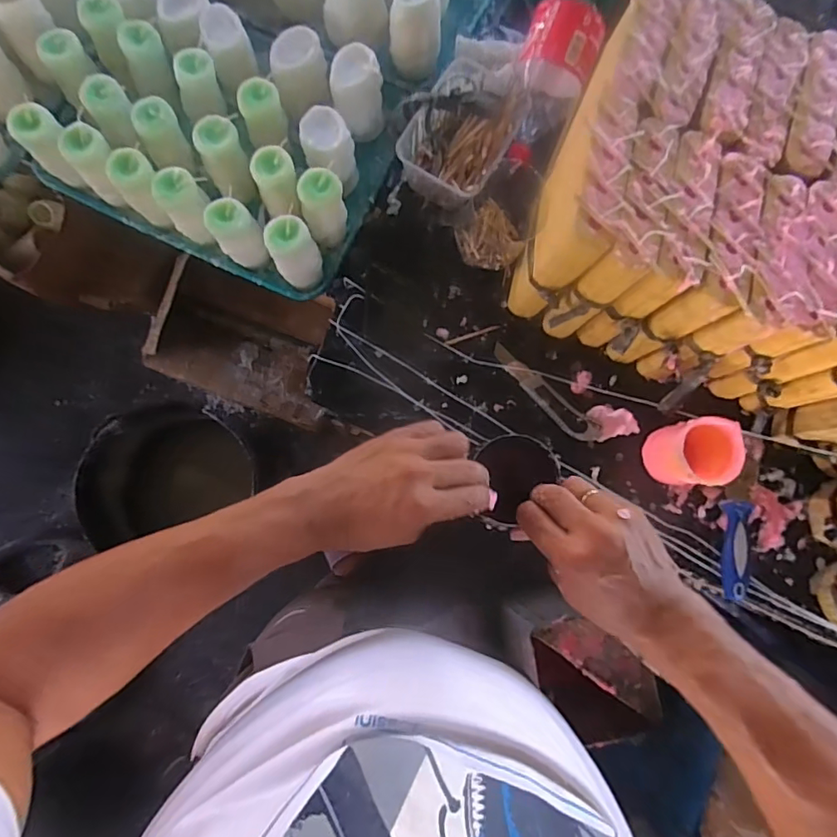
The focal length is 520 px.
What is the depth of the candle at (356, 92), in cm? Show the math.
Edge pixels: (354, 42), (358, 142)
Real size ≈ 13.6 cm
Size in the image = √((358 - 354)² + (142 - 42)²) = 100 px
Distance = focal length · real size / size in the image = 520 · 13.6 / 100 = 70.7 cm
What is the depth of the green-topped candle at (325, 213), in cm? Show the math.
Edge pixels: (316, 167), (330, 248)
Real size ≈ 10.8 cm
Size in the image = √((330 - 316)² + (248 - 167)²) = 82 px
Distance = focal length · real size / size in the image = 520 · 10.8 / 82 = 68.5 cm
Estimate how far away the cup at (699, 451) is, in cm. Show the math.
Edge pixels: (641, 451), (746, 451)
Real size ≈ 12.9 cm
Size in the image = 746 - 641 = 105 px
Distance = focal length · real size / size in the image = 520 · 12.9 / 105 = 63.9 cm
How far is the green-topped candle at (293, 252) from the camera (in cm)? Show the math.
Edge pixels: (278, 216), (312, 288)
Real size ≈ 10.3 cm
Size in the image = √((312 - 278)² + (288 - 216)²) = 80 px
Distance = focal length · real size / size in the image = 520 · 10.3 / 80 = 67.0 cm
